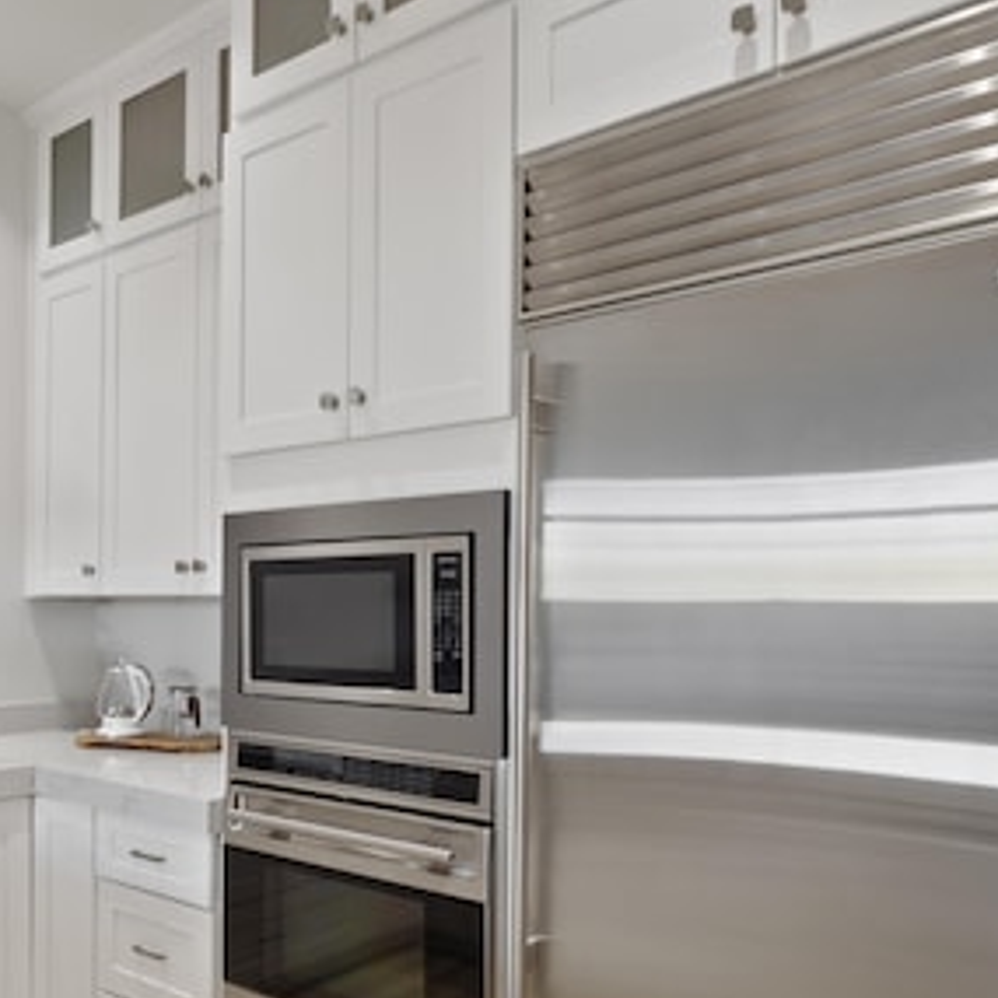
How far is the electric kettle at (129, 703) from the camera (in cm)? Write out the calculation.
Edges: (123, 658), (123, 737)
Actual size: about 24.3 cm
Size in pixels = 737 - 658 = 79 px
Focal length: about 1030 px
Distance from the camera = focal length * actual size / size in pixels = 1030 * 24.3 / 79 = 316.8 cm
